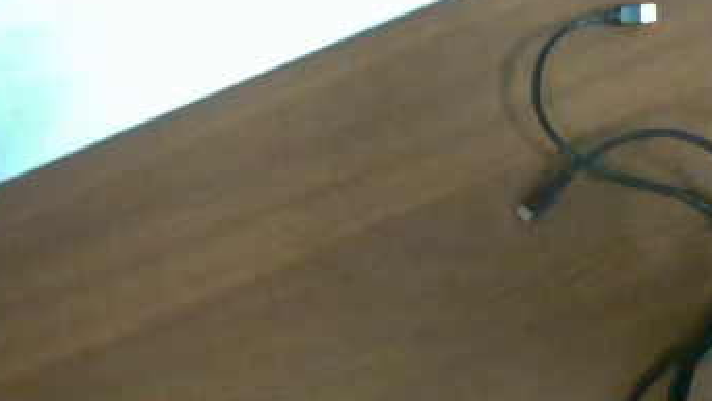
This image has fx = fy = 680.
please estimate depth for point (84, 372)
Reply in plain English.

It's roughly 48.0 cm from the lens.

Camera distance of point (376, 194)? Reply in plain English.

Approximately 48.6 cm.

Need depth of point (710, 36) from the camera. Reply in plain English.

Its depth is about 48.2 cm.

